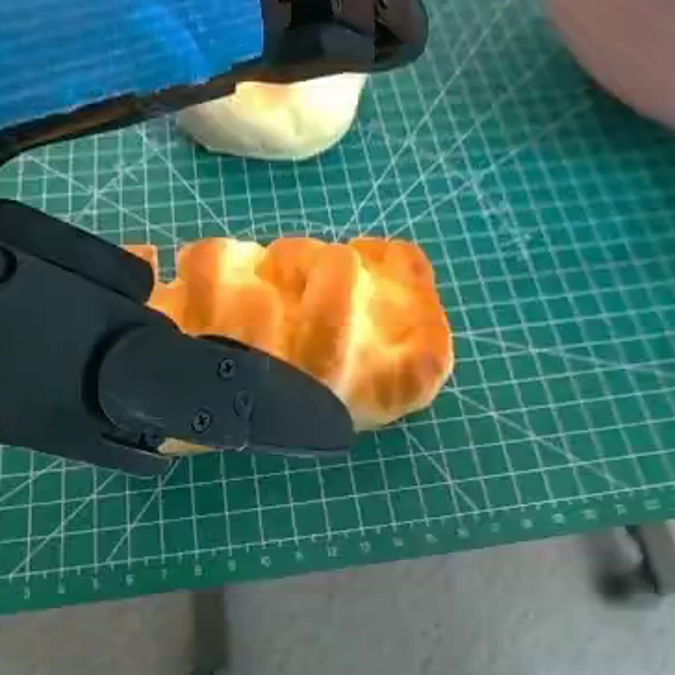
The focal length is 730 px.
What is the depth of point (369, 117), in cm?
29.9
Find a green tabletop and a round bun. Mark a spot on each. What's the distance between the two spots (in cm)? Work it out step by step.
Green tabletop: at (655, 303), depth: about 25.4 cm
Round bun: at (275, 114), depth: about 25.9 cm
Difference across the image: about 15.0 cm
Depth difference = 25.9 - 25.4 = 0.5 cm
Distance = sqrt(difference across the image^2 + depth difference^2) = sqrt(15.0^2 + 0.5^2) = 15.0 cm
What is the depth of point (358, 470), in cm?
22.3
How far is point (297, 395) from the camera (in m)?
0.119
